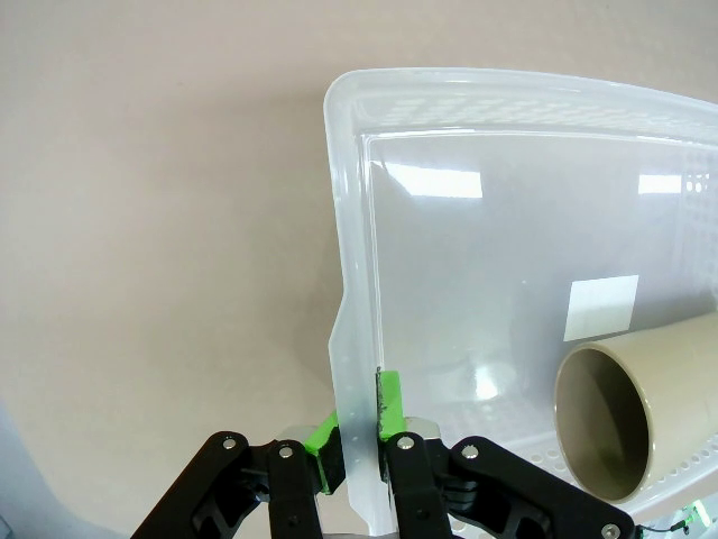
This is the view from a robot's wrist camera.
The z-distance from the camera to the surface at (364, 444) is 12.1 centimetres.
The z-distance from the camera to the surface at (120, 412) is 26.1 centimetres.
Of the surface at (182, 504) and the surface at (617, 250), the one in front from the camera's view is the surface at (182, 504).
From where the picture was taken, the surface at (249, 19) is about 17.1 centimetres away.
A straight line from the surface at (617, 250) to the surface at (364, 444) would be 16.7 centimetres long.
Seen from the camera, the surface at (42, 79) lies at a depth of 17.9 centimetres.
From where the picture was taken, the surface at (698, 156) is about 17.1 centimetres away.
